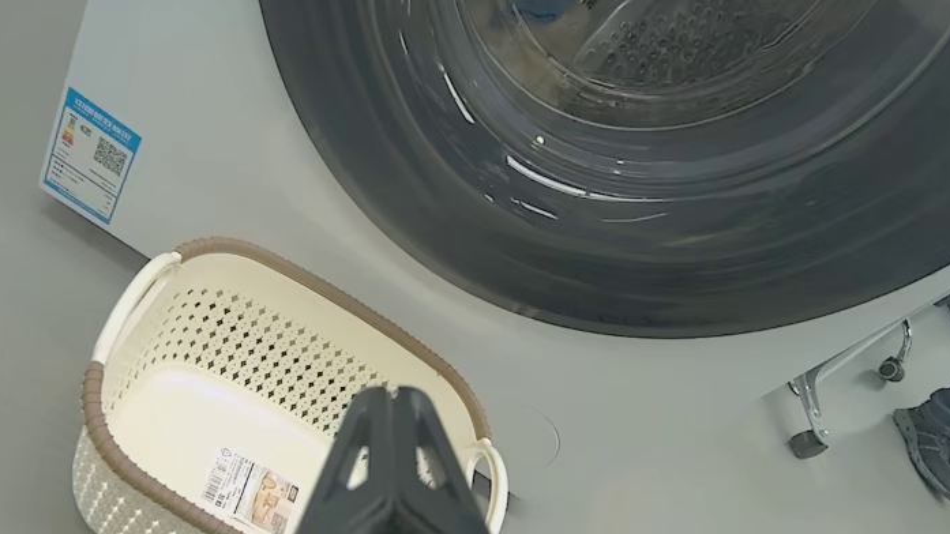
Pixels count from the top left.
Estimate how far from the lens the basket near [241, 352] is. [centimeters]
57.6cm.
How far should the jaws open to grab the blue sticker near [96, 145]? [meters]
0.070m.
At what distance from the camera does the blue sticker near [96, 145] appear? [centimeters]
53.9cm.
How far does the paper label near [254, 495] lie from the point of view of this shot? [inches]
21.4in.
